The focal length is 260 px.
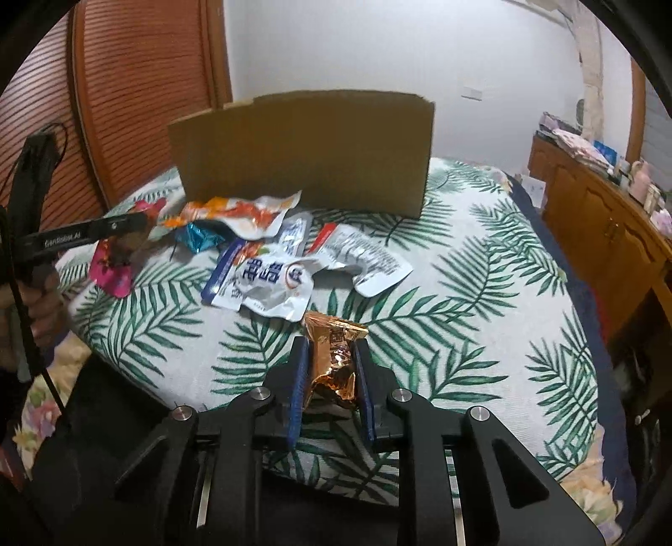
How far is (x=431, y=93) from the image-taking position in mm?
1458

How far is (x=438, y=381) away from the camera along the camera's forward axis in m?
0.131

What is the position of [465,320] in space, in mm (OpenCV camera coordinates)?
(95, 29, 162)

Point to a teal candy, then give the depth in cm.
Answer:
(200,237), 22.8 cm

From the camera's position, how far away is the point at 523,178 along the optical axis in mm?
1429

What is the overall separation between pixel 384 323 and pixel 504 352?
3.43 inches

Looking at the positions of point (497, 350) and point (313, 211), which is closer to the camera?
point (497, 350)

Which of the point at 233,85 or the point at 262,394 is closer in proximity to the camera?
the point at 262,394

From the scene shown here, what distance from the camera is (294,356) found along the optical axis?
0.100 meters

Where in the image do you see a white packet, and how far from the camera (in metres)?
[366,261], 0.183 metres

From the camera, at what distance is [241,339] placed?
159 mm

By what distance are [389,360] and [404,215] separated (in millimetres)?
169

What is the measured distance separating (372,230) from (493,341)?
0.150 m

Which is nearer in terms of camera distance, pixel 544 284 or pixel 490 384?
pixel 490 384

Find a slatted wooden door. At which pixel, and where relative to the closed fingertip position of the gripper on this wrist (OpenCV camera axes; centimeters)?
(139,105), offset (-70.1, -67.6, 46.1)

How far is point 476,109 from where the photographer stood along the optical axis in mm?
1427

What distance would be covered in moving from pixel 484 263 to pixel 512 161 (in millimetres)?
2192

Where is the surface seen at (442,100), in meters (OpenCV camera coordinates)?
(0.851, -1.347, 1.472)

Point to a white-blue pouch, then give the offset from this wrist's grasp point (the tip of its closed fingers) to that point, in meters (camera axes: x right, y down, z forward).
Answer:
[269, 282], offset (-0.041, -0.035, 0.040)

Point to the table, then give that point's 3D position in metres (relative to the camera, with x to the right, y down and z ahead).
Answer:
[483, 294], at (0.122, 0.012, 0.178)

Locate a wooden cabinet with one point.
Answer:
[597,210]

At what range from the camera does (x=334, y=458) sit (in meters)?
0.108

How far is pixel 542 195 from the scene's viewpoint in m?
1.324
